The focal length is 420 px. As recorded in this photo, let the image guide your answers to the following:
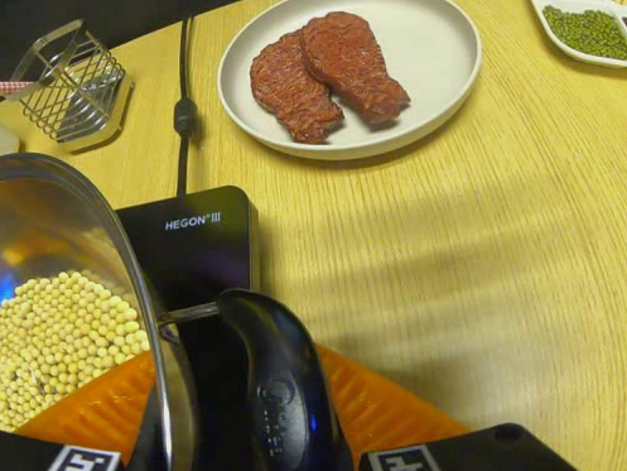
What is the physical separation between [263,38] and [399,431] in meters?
0.333

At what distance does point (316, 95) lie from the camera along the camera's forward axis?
0.863 feet

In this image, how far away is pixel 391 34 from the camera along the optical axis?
294 millimetres

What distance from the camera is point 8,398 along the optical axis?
0.155m

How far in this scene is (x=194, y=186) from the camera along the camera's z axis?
0.926 ft

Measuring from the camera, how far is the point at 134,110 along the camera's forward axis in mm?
339

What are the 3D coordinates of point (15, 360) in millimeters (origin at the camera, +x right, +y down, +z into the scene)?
(-153, 85, 167)

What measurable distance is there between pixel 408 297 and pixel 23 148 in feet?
1.430

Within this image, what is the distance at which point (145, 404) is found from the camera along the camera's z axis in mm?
94

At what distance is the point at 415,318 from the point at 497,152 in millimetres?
125

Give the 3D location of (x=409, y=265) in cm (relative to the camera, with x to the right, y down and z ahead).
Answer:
(5.3, 2.0, 22.1)

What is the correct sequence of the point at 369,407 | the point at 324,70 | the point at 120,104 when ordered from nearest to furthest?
the point at 369,407
the point at 324,70
the point at 120,104

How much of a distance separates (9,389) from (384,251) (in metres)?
0.226

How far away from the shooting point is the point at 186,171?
27.2 cm

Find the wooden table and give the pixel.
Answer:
(565,245)

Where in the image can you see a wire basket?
(75,81)

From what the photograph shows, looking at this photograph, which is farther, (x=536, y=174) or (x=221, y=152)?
(x=221, y=152)

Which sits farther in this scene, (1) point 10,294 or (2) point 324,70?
(2) point 324,70

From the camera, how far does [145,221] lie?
0.689 ft

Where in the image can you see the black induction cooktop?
[188, 232]
